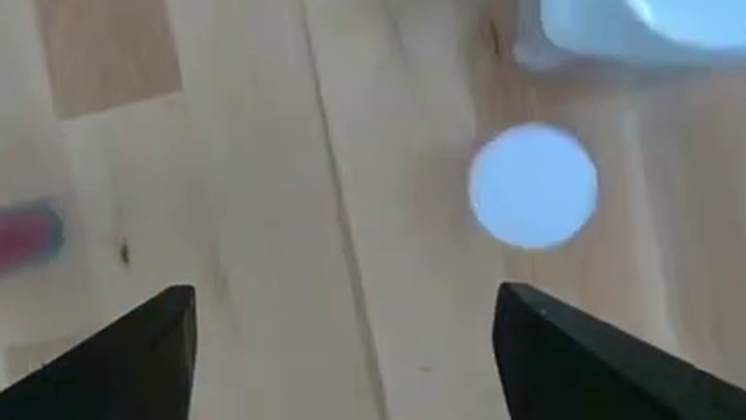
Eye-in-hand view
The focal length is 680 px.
Quick one: in the hand's frame, is the white cap at pixel [535, 173] up or down from the tool line, and how far (millimetres)? Answer in JSON. Positive means up.
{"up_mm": 11}
Is the white cap at pixel [535, 173] leftwards compared to the claw? Answer in JSON.
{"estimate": false}
Give the depth of the white cap at pixel [535, 173] relative to the camera. Give it in millimetres. Answer in JSON.
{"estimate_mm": 142}
